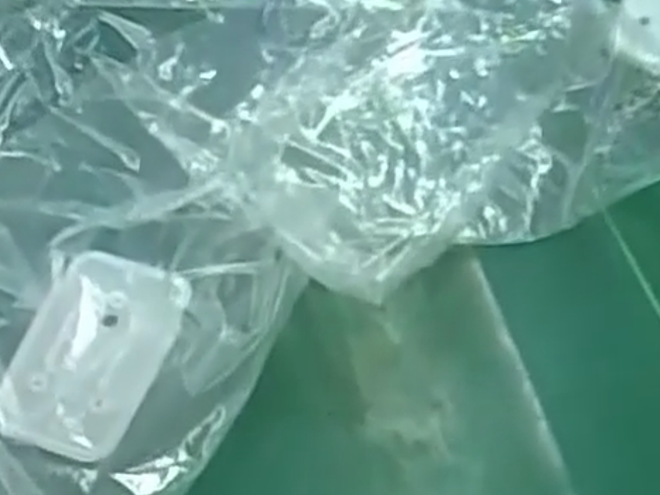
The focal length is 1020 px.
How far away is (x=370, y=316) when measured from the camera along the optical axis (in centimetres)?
33.2

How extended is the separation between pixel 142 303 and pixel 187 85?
0.325 feet

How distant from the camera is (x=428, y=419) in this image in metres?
0.310

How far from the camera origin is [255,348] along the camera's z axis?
0.944 ft

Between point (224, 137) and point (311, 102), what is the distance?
0.120 feet

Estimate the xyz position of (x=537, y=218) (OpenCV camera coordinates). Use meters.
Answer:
(0.069, -0.010, 0.346)

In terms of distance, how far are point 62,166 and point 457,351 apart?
155 millimetres

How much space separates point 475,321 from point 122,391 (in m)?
0.113

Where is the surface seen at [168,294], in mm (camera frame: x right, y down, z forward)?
(-52, 15, 324)

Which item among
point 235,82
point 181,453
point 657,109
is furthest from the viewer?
point 235,82

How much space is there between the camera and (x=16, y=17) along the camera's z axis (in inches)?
15.41

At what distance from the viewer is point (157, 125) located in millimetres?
368

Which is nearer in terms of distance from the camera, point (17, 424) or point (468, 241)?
point (17, 424)

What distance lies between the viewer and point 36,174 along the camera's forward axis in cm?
36.1

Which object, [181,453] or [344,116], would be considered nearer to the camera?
[181,453]

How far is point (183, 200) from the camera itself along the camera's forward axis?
34.8 cm

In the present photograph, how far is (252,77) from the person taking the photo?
14.89 inches

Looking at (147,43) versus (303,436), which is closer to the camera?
(303,436)

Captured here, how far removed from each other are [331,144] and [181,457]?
0.136 meters

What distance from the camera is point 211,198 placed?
346 mm

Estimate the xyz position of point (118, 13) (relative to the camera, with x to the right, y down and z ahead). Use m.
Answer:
(-0.085, -0.094, 0.400)

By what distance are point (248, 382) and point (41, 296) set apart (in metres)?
0.080

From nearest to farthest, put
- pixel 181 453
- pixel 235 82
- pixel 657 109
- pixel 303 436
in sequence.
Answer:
pixel 181 453
pixel 303 436
pixel 657 109
pixel 235 82
